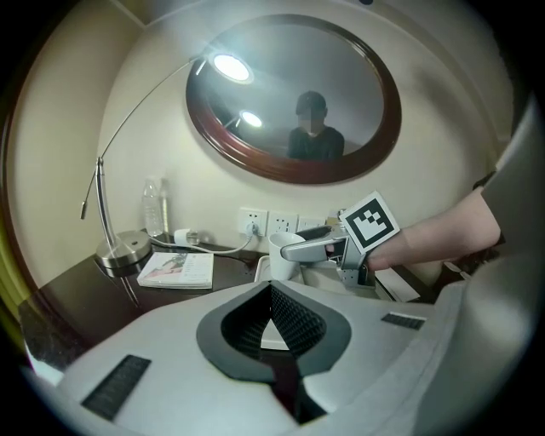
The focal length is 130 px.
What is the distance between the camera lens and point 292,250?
0.212m

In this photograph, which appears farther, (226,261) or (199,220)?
(199,220)

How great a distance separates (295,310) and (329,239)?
0.141 m

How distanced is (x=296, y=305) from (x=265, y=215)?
0.338 meters

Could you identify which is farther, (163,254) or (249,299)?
(163,254)

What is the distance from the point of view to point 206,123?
0.324 metres

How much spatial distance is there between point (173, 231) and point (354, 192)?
2.240 ft

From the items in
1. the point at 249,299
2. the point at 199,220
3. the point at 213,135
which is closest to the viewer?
the point at 249,299

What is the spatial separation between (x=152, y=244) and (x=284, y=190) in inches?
18.65

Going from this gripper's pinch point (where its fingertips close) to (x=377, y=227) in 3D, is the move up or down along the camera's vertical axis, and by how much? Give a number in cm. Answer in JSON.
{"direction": "up", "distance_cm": 3.7}

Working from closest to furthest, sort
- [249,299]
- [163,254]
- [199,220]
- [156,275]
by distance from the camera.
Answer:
1. [249,299]
2. [156,275]
3. [163,254]
4. [199,220]

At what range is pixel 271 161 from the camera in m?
0.348

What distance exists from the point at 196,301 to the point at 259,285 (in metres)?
0.050

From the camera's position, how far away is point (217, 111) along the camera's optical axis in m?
0.326

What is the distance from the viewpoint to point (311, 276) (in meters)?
0.309

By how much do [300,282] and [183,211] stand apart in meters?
0.446

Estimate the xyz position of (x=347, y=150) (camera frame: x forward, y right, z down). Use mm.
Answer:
(334, 240, -202)

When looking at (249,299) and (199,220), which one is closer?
(249,299)

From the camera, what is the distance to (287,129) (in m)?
0.335

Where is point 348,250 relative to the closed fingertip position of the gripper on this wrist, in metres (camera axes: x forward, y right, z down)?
(0.059, 0.109, -0.002)

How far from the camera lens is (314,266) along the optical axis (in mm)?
352

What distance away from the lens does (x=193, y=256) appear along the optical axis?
0.319 meters

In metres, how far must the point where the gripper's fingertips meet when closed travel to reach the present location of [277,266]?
0.163

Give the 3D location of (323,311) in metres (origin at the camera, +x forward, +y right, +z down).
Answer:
(0.061, 0.031, 0.055)

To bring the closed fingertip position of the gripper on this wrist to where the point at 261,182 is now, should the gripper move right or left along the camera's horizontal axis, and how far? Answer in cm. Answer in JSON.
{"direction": "left", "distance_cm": 3.5}

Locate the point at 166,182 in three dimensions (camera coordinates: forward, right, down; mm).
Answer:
(396, -384, -124)

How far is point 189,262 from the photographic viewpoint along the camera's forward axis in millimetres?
291
